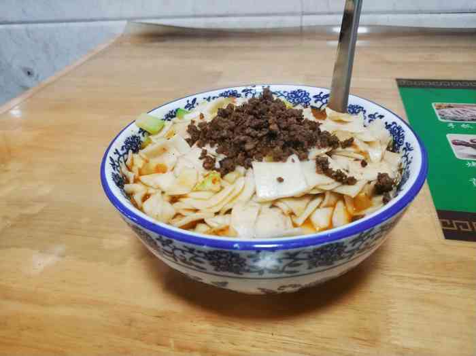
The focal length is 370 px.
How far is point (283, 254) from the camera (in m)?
0.229
